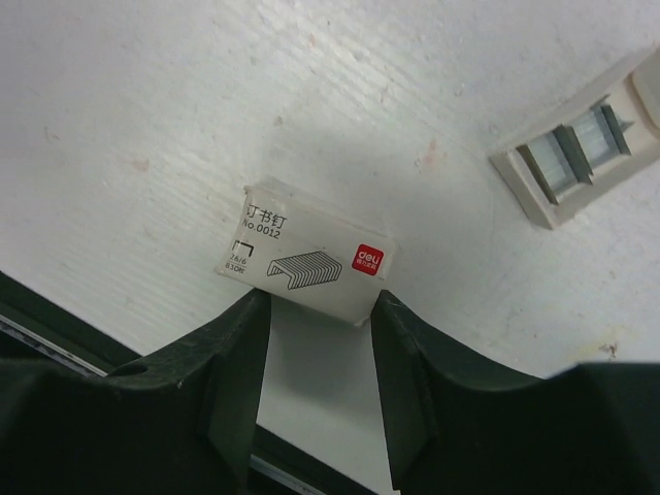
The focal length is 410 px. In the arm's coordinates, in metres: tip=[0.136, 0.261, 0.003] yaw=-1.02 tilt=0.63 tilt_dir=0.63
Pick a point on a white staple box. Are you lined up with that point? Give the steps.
White staple box: pixel (307, 263)
Spot straight below the gripper: (319, 297)
Gap right in the picture ≈ -0.003 m
Gap up in the picture ≈ 0.017 m
Picture right, in the arm's axes = (cos(yaw), sin(yaw)) = (cos(-1.02), sin(-1.02)) = (0.523, -0.852)
Picture up, in the arm's axes = (-sin(yaw), cos(yaw)) = (0.852, 0.523)
Move = gap right × picture right + gap up × picture up = -0.003 × (0.523, -0.852) + 0.017 × (0.852, 0.523) = (0.013, 0.011) m
Target = tip + move = (0.136, 0.261) + (0.013, 0.011) = (0.149, 0.272) m
Length of the move = √(0.013² + 0.011²) = 0.017 m
Lined up (within 0.02 m)? 0.017 < 0.02, so yes
